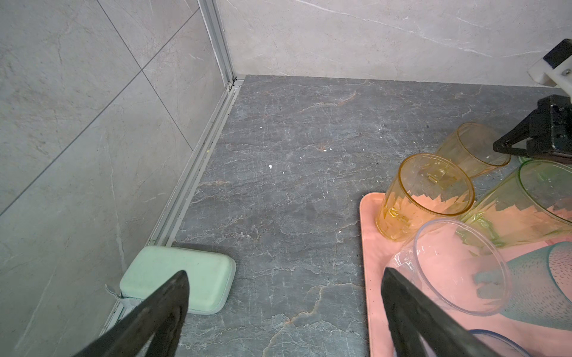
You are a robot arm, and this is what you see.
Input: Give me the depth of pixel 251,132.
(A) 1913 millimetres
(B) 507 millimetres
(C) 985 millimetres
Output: B
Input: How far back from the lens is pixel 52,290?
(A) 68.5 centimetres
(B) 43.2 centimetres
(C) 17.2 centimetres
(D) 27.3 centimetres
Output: D
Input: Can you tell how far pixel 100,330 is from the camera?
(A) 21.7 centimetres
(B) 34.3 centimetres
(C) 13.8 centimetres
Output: B
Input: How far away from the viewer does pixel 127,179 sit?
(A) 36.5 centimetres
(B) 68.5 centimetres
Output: A
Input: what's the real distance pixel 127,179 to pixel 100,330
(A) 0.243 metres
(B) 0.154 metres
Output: A
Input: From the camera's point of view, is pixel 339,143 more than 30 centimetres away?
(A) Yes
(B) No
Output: A
